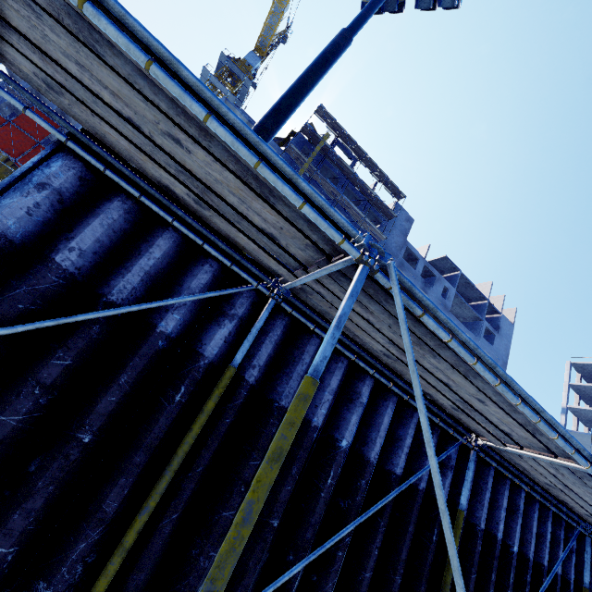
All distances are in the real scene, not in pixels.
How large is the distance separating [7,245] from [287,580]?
4055 mm

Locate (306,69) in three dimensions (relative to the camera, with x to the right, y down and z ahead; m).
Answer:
(0.19, -4.11, 5.38)

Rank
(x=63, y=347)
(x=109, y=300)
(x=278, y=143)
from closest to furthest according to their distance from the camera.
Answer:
(x=63, y=347) < (x=109, y=300) < (x=278, y=143)

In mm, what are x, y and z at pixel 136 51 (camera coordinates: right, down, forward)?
(-798, -1223, 1479)

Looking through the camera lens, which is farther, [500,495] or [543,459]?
[500,495]

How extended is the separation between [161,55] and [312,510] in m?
4.12

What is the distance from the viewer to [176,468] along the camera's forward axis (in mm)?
2562

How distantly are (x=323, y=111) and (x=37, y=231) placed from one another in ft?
132

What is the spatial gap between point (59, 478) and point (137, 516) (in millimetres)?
669

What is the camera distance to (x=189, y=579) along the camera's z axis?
261 cm

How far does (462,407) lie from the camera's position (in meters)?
3.82

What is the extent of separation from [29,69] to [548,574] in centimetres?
988

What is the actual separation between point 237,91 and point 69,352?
54.7 meters

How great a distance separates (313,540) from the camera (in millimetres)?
3246

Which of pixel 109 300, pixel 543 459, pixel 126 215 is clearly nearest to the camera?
pixel 109 300

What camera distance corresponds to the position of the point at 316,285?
294cm

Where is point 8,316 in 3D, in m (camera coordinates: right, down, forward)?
(-2.24, 0.16, 2.31)

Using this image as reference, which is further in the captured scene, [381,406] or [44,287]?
[381,406]

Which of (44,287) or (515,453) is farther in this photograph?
(515,453)

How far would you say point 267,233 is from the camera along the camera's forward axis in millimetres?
2637

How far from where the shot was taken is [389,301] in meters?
2.56

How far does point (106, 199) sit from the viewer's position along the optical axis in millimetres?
2842

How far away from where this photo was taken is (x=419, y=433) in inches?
173
